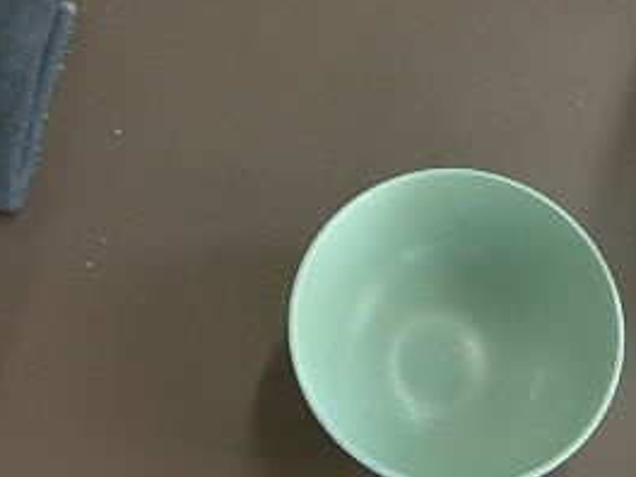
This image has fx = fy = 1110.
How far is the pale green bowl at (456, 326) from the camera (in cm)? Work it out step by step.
Real span ~ 13.3 cm
Edge pixels: (290, 331), (622, 331)
Span in the image = 622 - 290 = 332 px
Distance = focal length * real span / span in the image = 1110 * 13.3 / 332 = 44.5 cm
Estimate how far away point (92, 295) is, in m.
0.495
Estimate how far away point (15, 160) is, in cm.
50.7
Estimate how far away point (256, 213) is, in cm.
52.1
